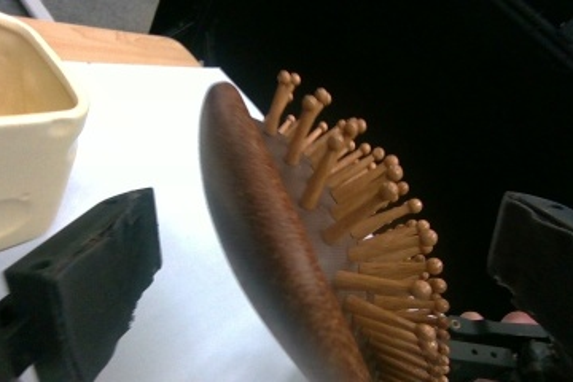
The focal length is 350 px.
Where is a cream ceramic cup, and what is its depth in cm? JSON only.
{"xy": [21, 107], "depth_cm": 20.8}
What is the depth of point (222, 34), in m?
1.343
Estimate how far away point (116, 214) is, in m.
0.076
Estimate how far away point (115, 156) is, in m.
0.303
